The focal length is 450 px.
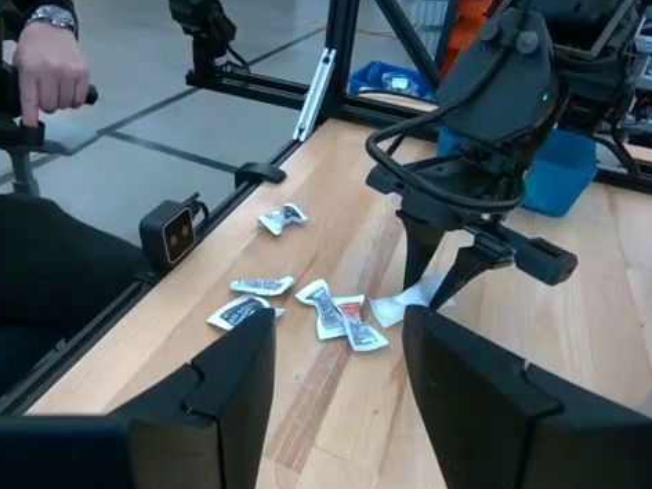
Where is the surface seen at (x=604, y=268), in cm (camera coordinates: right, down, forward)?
(29.7, 2.6, 49.8)

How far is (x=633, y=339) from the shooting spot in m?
0.417

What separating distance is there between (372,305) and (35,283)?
0.499m

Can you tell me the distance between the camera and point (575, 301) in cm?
44.9

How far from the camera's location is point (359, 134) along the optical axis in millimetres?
708

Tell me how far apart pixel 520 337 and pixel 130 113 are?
267.2cm

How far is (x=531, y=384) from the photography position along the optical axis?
0.224 feet

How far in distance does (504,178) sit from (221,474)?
344 millimetres

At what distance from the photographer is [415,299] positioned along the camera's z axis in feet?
1.388

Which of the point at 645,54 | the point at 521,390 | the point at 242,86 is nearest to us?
the point at 521,390

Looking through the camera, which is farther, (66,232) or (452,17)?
(452,17)

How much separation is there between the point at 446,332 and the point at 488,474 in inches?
1.05

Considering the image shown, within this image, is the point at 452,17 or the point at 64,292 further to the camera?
the point at 452,17

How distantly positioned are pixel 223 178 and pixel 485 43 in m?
1.905

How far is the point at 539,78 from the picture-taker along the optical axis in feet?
0.941

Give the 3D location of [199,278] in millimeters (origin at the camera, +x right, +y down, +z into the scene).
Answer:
(-119, 32, 413)

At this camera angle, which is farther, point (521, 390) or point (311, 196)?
point (311, 196)

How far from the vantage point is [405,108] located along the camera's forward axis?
2.488 feet

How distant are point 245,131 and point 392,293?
7.484ft

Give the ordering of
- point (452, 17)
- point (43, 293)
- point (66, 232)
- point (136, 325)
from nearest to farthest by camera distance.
point (136, 325) < point (43, 293) < point (66, 232) < point (452, 17)

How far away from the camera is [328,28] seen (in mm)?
674

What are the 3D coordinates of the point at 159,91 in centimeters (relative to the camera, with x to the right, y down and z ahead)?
(-109.9, -100.5, 287.2)

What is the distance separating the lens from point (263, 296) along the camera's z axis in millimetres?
401
